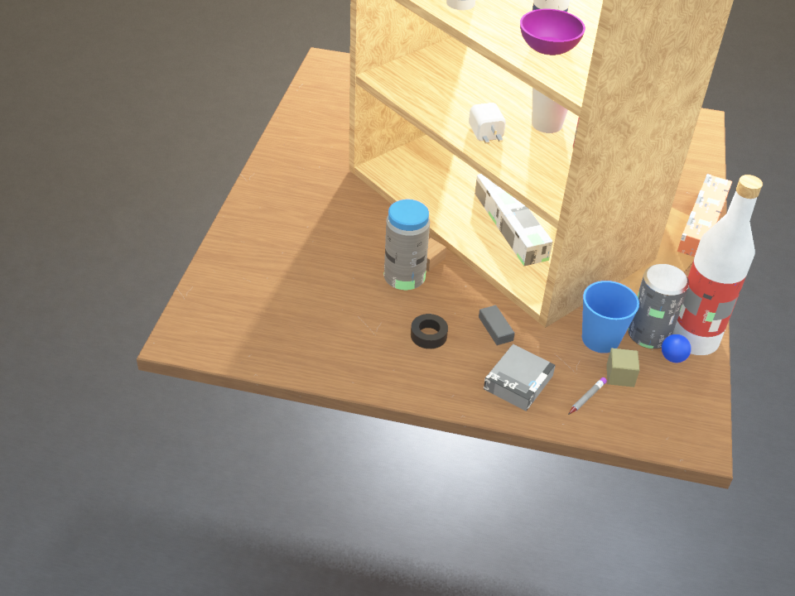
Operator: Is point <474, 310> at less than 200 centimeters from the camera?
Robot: Yes
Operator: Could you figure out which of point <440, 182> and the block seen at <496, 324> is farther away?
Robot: Farther: point <440, 182>
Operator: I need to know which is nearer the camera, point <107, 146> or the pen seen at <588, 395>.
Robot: The pen seen at <588, 395> is closer.
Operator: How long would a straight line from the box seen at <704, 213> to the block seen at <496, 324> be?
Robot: About 45 centimeters, straight-line.
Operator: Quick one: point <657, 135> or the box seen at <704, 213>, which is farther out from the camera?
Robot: Looks like the box seen at <704, 213>.
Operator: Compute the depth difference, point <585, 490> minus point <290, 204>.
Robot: About 40 centimeters further away.
